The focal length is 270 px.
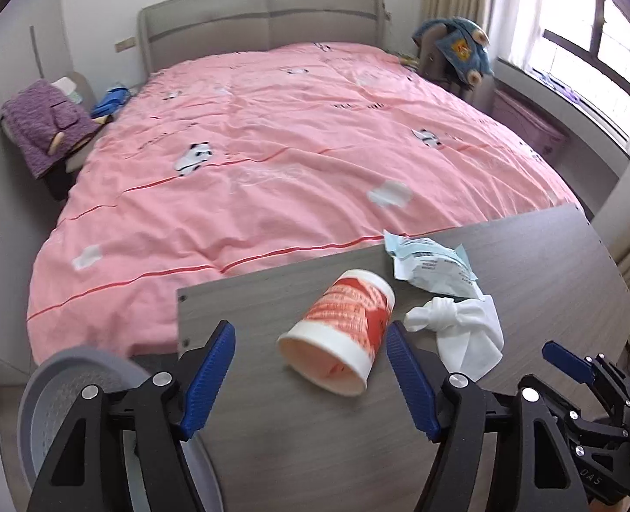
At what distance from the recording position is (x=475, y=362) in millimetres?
202

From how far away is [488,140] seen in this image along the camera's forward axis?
572 mm

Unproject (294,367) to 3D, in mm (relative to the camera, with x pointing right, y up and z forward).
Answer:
(-17, -92, 206)

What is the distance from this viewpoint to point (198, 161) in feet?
1.637

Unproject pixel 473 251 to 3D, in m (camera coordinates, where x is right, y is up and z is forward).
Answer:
(0.197, 0.007, 0.290)

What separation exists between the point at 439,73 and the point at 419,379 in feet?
6.675

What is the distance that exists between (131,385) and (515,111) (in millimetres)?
2532

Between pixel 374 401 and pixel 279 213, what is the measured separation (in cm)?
31.0

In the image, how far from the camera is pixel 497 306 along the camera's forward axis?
245 millimetres

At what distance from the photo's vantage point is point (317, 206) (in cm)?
43.4

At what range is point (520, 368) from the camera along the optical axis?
0.200 m

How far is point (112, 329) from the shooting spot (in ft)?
0.991

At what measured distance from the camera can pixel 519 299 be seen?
9.82 inches

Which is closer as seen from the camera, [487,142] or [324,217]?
[324,217]

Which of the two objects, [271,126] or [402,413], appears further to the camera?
[271,126]

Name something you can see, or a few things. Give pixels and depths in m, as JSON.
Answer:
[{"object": "tabletop", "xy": [309, 467], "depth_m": 0.159}]

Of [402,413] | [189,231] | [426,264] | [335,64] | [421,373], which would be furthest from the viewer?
[335,64]

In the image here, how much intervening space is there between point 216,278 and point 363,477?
0.316 meters
